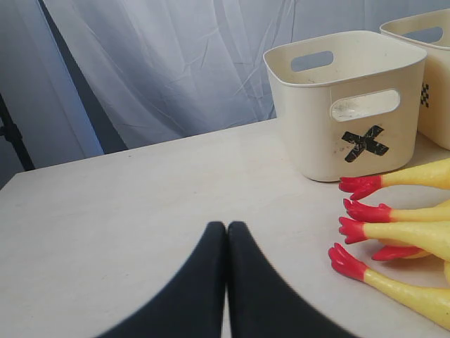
What two moves in the plane normal to the approach direction would put the TCP in line with the red feet at (344, 263)? -> 11.0 centimeters to the right; 13.6 centimeters down
How far in the gripper's pointing direction does the red feet at (344, 263) lie beyond the fingertips? -> approx. 16.5 centimeters
